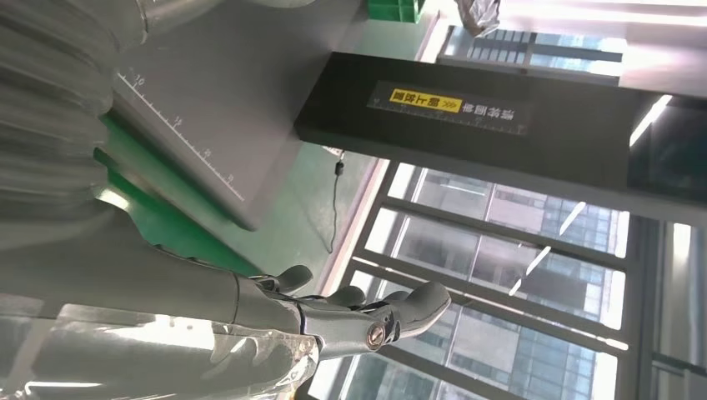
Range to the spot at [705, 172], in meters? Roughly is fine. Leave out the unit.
0.3
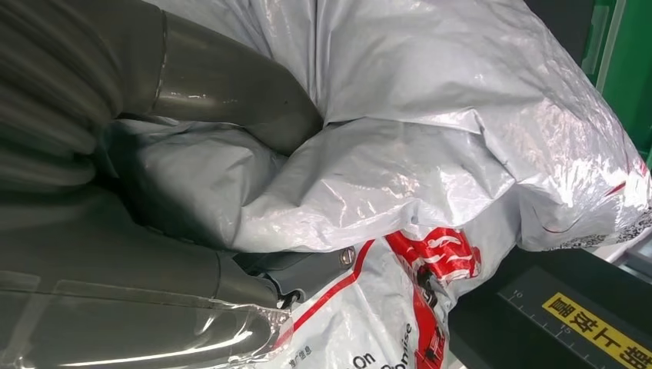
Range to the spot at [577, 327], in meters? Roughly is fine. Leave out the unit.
0.2
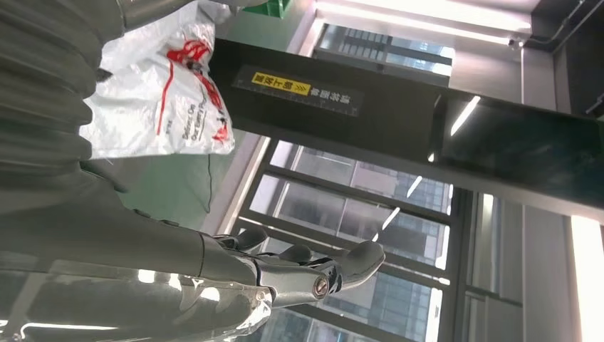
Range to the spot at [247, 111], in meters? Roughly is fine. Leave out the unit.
0.4
